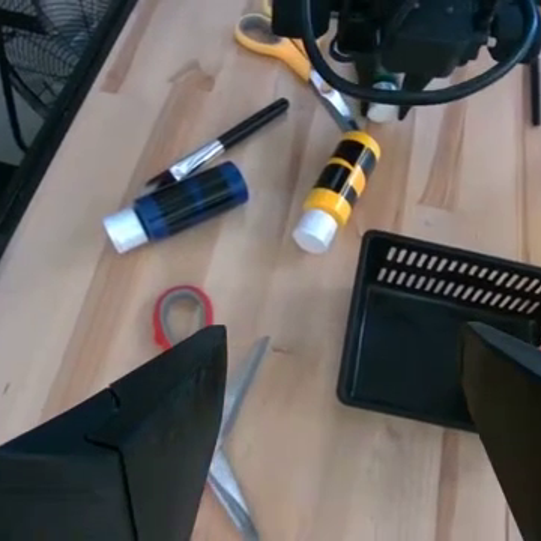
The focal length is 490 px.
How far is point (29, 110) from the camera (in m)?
1.25
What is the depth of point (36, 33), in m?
1.05
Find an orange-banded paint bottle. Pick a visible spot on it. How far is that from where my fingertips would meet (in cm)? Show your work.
Where the fingertips would meet: pixel (355, 352), depth: about 10.9 cm
Orange-banded paint bottle: pixel (335, 193), depth: about 34.6 cm
Forward = object depth - fingertip depth = 34.6 - 10.9 = 23.7 cm
Right of the fingertips: about 1.0 cm
Down from the fingertips: about -7.2 cm
Straight-line distance = sqrt(forward^2 + right^2 + down^2) = sqrt(23.7^2 + 1.0^2 + (-7.2)^2) = 24.8 cm
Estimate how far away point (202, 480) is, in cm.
8.9
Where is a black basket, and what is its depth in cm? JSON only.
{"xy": [429, 286], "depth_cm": 34.5}
